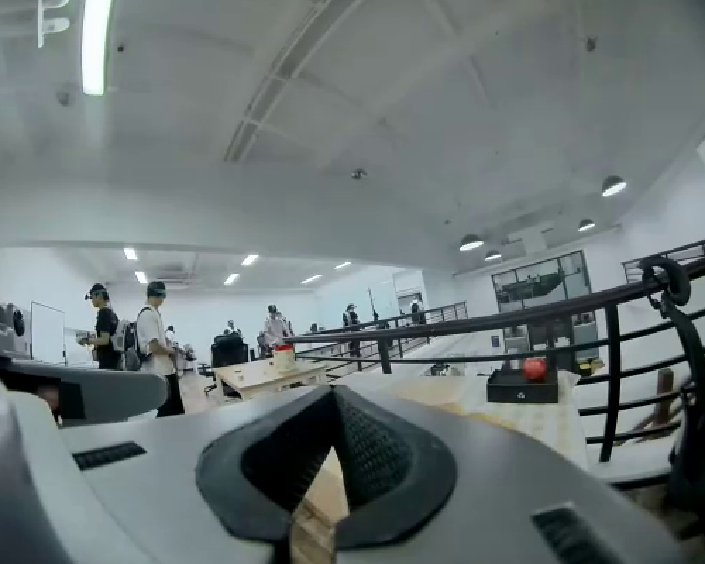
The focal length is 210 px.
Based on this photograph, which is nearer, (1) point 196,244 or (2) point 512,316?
(2) point 512,316

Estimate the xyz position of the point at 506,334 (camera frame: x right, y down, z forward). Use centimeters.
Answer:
(536.0, 181.4, 648.4)

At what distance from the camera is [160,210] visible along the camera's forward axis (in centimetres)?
174.4

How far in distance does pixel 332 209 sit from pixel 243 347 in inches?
109.43

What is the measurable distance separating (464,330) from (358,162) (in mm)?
3067

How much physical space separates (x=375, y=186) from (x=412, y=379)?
3565 millimetres

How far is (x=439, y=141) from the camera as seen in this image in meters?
2.923

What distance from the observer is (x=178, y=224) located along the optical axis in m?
1.877

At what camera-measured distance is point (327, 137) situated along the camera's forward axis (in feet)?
8.649

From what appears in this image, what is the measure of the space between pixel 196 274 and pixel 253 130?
503.2 centimetres

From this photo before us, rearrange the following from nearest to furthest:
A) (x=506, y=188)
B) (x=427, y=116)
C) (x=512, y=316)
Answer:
(x=512, y=316) < (x=427, y=116) < (x=506, y=188)

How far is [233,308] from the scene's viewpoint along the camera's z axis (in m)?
5.685

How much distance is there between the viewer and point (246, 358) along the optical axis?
322.7 centimetres

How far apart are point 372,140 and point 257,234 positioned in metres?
2.166

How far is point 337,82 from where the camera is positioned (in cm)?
189.2

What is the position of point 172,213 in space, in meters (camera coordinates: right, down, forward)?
(-1.987, -0.770, 1.841)

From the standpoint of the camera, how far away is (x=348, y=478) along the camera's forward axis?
82 millimetres

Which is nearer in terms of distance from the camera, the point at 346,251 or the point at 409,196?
the point at 346,251

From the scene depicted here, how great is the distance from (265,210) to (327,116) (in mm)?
1499

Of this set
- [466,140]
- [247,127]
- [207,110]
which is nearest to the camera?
[207,110]

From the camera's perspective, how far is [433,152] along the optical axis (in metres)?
3.135

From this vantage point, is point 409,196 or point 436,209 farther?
point 436,209

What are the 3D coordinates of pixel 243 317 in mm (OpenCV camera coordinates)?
(-3219, 1076, 5768)
